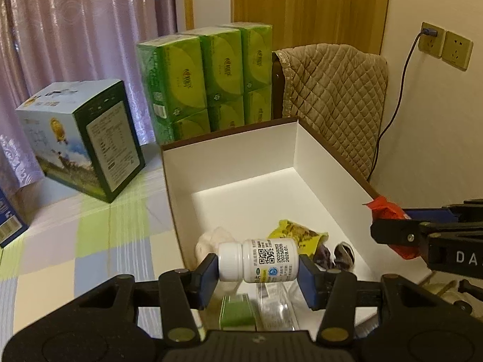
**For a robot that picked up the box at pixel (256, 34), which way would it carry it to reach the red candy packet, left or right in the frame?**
right

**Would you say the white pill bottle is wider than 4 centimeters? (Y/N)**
N

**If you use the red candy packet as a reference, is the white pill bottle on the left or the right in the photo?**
left

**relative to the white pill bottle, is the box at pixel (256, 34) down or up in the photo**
up

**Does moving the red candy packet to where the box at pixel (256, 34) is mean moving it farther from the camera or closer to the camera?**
farther

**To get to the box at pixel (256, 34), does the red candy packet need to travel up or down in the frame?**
up

